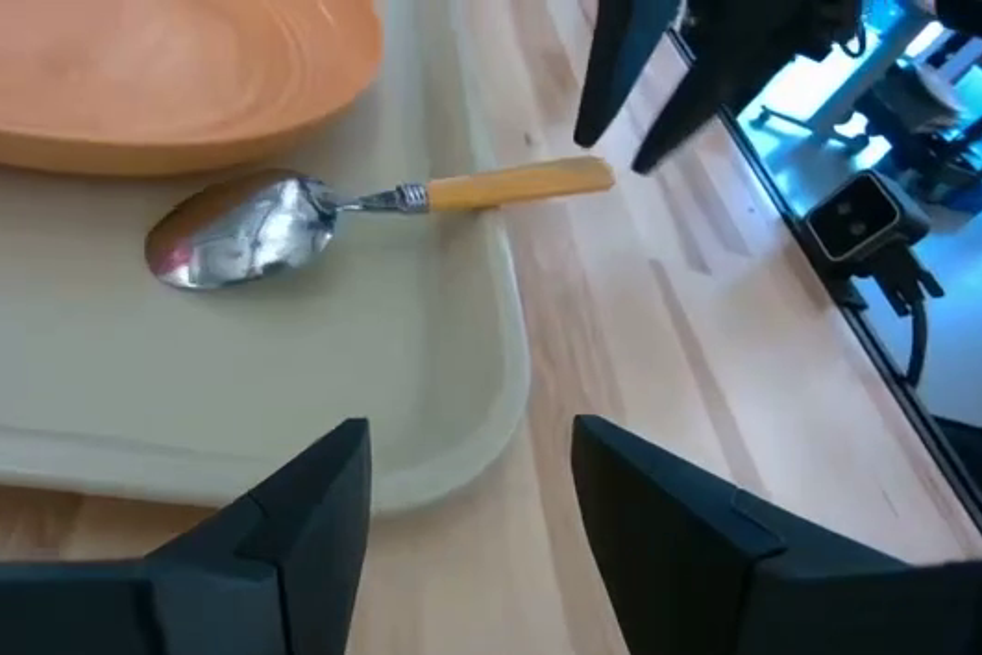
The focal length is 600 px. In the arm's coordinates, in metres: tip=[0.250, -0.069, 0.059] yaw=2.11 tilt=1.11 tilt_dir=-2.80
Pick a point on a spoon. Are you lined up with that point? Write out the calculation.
Spoon: pixel (304, 211)
Going straight down, the gripper lands at: (354, 575)
Offset right in the picture ≈ -0.034 m
Offset up in the picture ≈ 0.109 m
Picture right, in the arm's axes = (cos(yaw), sin(yaw)) = (cos(2.11), sin(2.11)) = (-0.513, 0.858)
Picture up, in the arm's axes = (-sin(yaw), cos(yaw)) = (-0.858, -0.513)
Move = offset right · picture right + offset up · picture up = -0.034 · (-0.513, 0.858) + 0.109 · (-0.858, -0.513) = (-0.076, -0.085) m
Goal = tip + move = (0.250, -0.069) + (-0.076, -0.085) = (0.174, -0.154) m
Distance to move = √((-0.076)² + (-0.085)²) = 0.114 m
Lined up (within 0.02 m)? 0.114 ≥ 0.02, so no
